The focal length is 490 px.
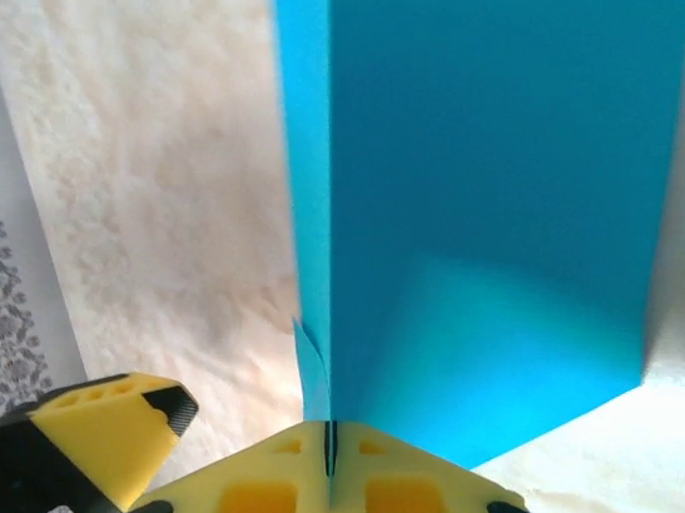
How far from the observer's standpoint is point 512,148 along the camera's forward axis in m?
0.09

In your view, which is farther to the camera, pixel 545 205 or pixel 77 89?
pixel 77 89

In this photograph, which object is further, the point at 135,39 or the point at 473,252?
the point at 135,39

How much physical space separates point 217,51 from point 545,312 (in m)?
0.15

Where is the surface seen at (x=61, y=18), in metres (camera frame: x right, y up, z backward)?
(-0.183, 0.156, -0.315)

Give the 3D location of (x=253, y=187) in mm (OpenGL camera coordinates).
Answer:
(-35, 27, -191)

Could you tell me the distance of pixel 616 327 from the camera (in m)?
0.10

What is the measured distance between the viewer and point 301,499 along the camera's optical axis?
0.06 meters

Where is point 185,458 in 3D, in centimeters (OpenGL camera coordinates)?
(-11.9, -15.4, -36.7)

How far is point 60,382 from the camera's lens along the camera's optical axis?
25.22 inches

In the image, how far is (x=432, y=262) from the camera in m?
0.09

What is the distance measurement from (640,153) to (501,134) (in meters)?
0.03

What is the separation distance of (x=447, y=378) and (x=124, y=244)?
0.977ft

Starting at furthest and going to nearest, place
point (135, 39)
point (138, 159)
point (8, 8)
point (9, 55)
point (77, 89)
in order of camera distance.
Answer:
1. point (9, 55)
2. point (8, 8)
3. point (77, 89)
4. point (138, 159)
5. point (135, 39)

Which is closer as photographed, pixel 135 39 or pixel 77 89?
pixel 135 39

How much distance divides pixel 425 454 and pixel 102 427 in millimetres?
165

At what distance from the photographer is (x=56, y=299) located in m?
0.63

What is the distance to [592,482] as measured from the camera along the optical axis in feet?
0.37

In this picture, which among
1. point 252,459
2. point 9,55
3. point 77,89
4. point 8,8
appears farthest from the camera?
point 9,55

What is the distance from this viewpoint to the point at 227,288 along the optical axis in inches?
9.17

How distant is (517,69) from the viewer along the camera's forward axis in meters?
0.09

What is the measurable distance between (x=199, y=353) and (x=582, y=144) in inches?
9.63

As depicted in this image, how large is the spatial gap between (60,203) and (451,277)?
476 mm
